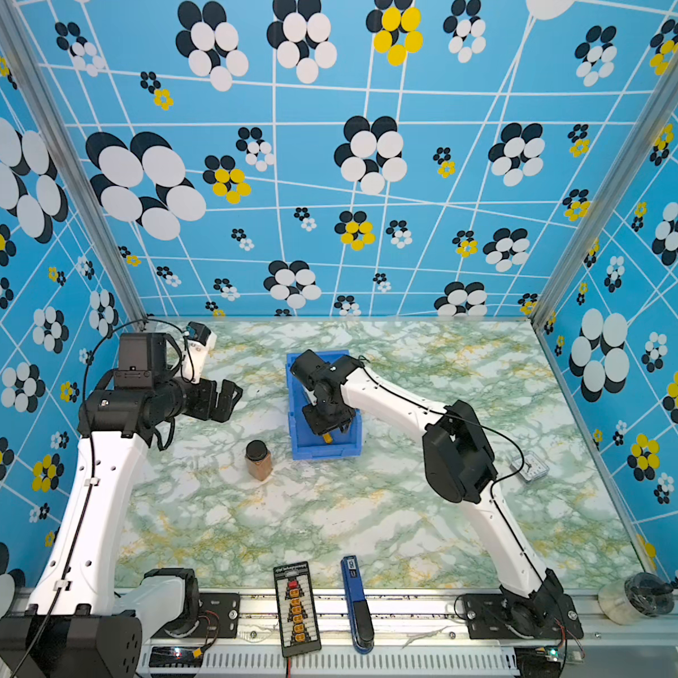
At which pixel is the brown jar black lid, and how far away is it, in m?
(259, 457), 0.849 m
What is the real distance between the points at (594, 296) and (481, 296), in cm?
27.8
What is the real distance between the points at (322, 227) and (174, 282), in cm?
44.6
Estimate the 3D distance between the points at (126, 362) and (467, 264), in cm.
91.4
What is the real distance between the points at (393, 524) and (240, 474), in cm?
34.4
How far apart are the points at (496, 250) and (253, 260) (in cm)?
63.6
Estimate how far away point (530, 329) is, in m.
1.203
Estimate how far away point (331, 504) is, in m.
0.883
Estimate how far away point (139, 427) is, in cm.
48.7
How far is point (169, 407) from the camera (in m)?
0.594
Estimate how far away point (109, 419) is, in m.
0.481
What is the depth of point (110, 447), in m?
0.462
